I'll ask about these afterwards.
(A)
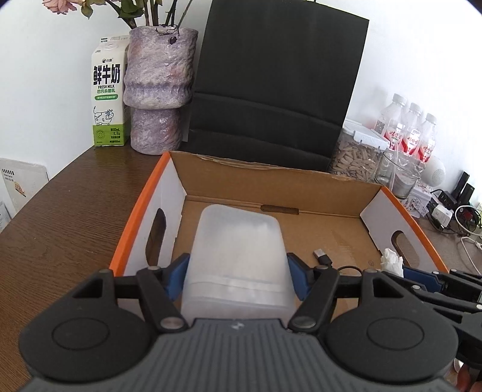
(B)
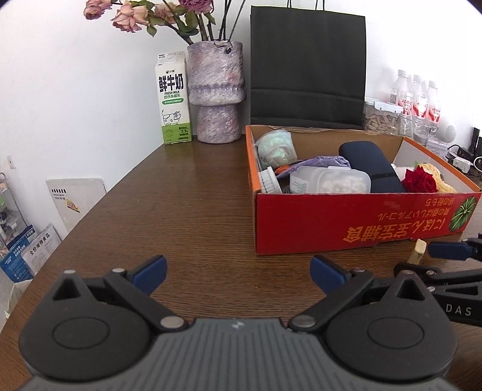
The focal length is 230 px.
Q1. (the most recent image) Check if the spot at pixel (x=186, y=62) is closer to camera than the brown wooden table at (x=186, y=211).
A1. no

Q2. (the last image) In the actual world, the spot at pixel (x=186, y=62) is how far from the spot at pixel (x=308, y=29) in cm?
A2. approximately 29.8 cm

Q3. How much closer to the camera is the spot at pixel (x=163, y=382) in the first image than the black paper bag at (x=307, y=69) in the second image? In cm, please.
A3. 36.8 cm

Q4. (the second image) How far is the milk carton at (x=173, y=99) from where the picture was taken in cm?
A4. approximately 48.8 cm

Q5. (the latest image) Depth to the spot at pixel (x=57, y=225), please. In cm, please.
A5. approximately 97.8 cm

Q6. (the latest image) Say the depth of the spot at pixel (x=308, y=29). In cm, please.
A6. approximately 35.7 cm

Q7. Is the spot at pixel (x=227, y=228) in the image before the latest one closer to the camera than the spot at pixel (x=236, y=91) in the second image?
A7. yes

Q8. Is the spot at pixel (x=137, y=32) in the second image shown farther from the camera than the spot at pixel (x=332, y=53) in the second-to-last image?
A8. yes

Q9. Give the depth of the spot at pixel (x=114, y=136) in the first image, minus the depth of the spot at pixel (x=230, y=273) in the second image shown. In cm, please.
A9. 20.8 cm

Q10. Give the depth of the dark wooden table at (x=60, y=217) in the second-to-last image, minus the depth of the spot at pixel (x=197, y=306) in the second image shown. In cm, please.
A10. 6.7 cm

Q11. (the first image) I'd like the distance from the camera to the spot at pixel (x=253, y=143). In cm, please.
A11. approximately 38.1 cm

